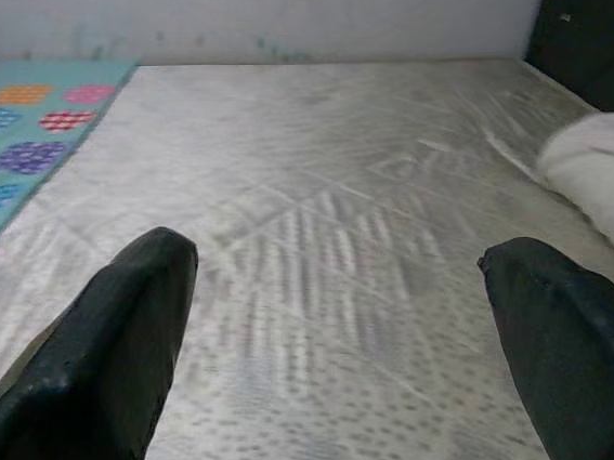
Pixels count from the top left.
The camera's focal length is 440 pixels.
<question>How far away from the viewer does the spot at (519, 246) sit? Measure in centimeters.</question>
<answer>about 9.1 cm</answer>
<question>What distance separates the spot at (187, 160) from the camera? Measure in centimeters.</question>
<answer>about 89.5 cm</answer>
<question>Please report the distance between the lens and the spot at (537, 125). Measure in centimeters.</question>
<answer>about 104.2 cm</answer>
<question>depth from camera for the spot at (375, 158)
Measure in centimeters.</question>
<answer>about 90.3 cm</answer>
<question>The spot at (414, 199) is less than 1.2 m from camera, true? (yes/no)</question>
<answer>yes</answer>
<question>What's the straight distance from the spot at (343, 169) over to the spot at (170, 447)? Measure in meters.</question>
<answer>about 0.587 m</answer>
